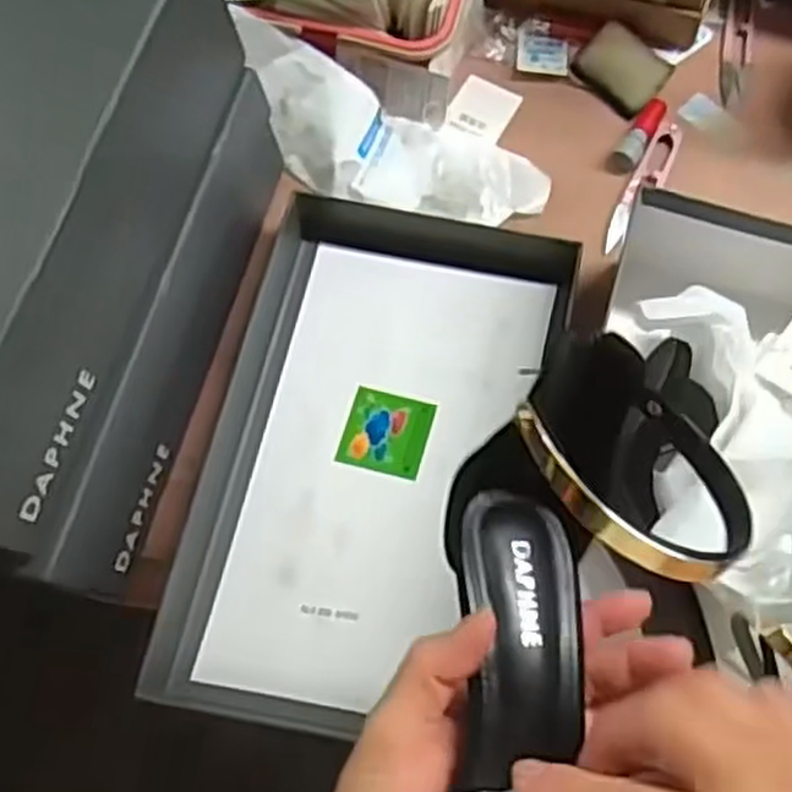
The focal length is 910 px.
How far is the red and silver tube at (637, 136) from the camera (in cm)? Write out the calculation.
Edges: (662, 100), (615, 173)
Physical span ≈ 5.8 cm
Apparent span = √((662 - 615)² + (173 - 100)²) = 87 px
Distance = focal length · physical span / apparent span = 910 · 5.8 / 87 = 60.7 cm
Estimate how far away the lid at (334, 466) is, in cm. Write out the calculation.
Edges: (442, 218), (279, 725)
Physical span ≈ 31.0 cm
Apparent span = √((442 - 279)² + (725 - 218)²) = 533 px
Distance = focal length · physical span / apparent span = 910 · 31.0 / 533 = 52.9 cm
